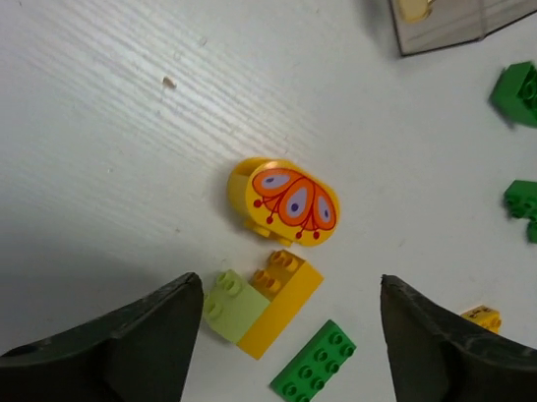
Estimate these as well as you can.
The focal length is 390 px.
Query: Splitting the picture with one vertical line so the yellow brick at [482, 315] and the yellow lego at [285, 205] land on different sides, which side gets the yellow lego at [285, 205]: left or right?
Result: left
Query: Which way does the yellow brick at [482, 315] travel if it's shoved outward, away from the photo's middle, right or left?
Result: right
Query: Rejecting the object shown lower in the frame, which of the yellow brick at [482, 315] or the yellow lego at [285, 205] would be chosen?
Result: the yellow lego
